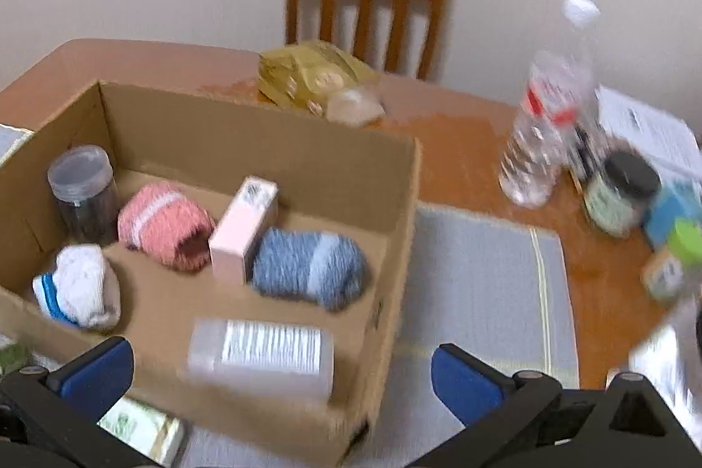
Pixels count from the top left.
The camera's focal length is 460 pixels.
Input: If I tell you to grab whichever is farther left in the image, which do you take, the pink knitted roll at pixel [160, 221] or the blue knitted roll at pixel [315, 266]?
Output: the pink knitted roll
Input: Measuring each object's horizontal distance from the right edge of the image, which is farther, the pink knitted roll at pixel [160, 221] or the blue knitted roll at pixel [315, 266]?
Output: the pink knitted roll
